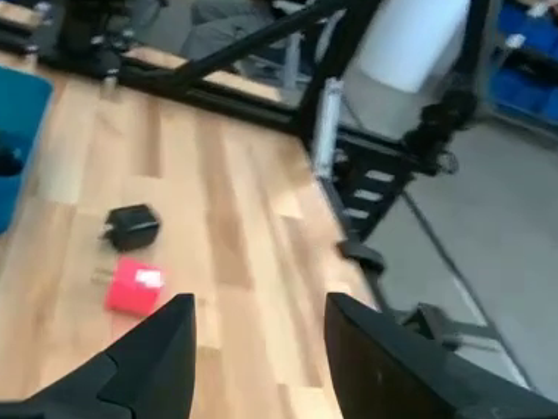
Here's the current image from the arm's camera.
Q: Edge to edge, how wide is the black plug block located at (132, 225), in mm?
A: 48 mm.
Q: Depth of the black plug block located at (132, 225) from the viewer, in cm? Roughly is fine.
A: 42 cm.
